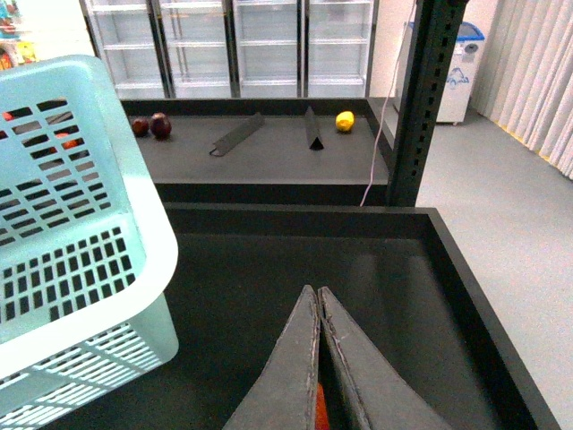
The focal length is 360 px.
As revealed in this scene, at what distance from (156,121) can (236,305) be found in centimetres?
89.9

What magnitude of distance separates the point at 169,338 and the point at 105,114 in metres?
0.182

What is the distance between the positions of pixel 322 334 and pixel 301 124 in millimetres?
1373

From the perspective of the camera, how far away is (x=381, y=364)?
70 mm

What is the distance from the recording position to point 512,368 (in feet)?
1.496

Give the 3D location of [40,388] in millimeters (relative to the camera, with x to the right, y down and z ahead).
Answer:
(-154, 105, 221)

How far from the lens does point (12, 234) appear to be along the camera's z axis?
38.7 centimetres

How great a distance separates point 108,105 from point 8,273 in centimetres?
26.2

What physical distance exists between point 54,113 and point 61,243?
15.7 centimetres

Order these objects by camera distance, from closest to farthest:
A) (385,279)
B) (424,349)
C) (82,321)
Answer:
(82,321) → (424,349) → (385,279)

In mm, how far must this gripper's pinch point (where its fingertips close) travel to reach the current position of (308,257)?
656

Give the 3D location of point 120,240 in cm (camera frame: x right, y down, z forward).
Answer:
(-19.7, 2.5, 42.1)

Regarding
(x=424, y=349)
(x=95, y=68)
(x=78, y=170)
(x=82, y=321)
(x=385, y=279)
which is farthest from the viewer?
(x=385, y=279)

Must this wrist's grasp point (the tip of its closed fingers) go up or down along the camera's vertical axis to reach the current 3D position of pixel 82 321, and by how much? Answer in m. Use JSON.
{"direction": "down", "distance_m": 0.026}

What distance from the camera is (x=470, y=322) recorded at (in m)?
0.558

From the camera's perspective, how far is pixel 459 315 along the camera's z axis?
1.955 ft

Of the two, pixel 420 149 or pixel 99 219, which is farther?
pixel 420 149

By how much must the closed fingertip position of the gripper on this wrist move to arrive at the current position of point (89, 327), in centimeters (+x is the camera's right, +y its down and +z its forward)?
(-10.0, 2.8, 6.5)

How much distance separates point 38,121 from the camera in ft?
1.076

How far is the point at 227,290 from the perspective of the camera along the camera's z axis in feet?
2.199

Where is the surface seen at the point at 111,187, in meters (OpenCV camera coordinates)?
(-0.199, -0.036, 0.403)

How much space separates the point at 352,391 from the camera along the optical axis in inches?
2.55

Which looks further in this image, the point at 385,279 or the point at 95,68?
the point at 385,279

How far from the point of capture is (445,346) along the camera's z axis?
56.9cm

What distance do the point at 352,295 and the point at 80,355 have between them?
1.702 ft

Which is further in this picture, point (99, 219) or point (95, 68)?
point (99, 219)

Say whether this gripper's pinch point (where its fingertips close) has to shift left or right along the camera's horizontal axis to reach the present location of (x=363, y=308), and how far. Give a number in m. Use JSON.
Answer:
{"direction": "right", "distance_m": 0.128}
